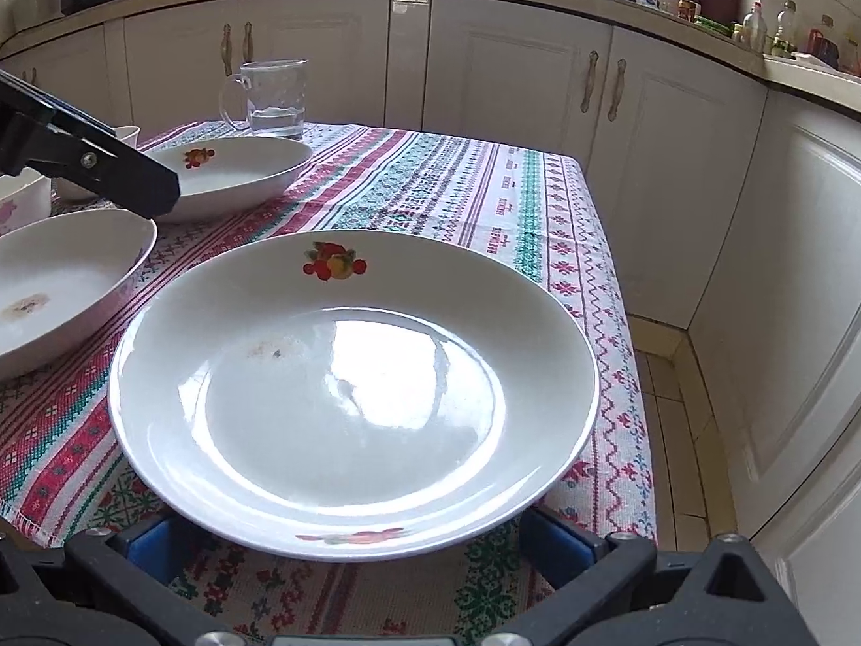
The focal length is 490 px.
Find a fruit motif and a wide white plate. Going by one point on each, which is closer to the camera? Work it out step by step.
Fruit motif: pixel (332, 260), depth ≈ 24.3 cm
Wide white plate: pixel (382, 395), depth ≈ 19.6 cm
Comparison: 19.6 < 24.3
Answer: wide white plate
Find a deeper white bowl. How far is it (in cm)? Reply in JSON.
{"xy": [5, 204], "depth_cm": 28.3}
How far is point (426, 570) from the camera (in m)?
0.142
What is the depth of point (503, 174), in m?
0.436
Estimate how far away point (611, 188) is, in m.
0.916
